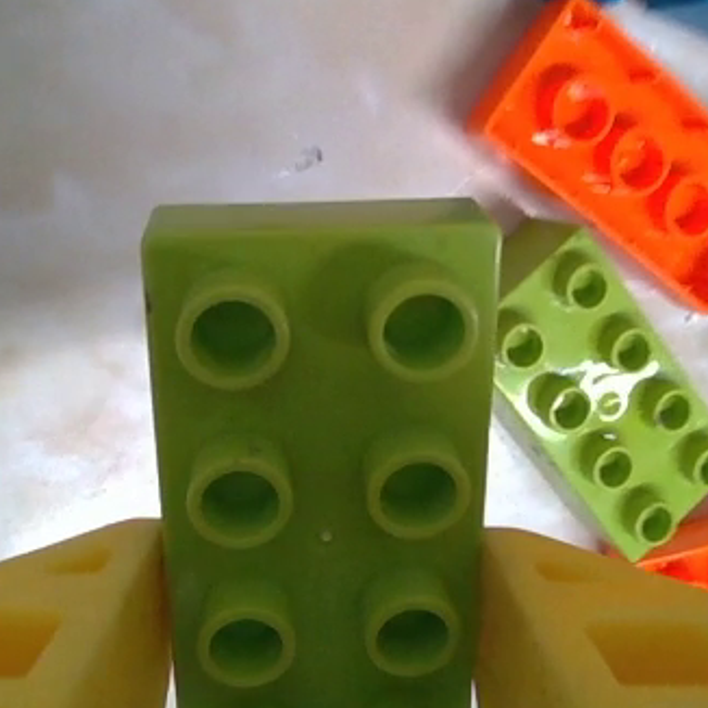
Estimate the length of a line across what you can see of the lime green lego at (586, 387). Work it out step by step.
Physical size ≈ 3.1 cm
Edge pixels: (523, 430), (659, 339)
Apparent size = √((659 − 523)² + (430 − 339)²) = 164 px
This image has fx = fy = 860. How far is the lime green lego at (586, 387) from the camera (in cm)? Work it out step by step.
Distance from the camera = focal length × physical size / apparent size = 860 × 3.1 / 164 = 16.3 cm
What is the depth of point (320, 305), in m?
0.073
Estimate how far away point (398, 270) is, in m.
0.072
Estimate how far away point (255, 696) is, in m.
0.084
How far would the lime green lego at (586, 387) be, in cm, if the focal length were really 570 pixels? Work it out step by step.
Distance from the camera = focal length × physical size / apparent size = 570 × 3.1 / 164 = 10.8 cm
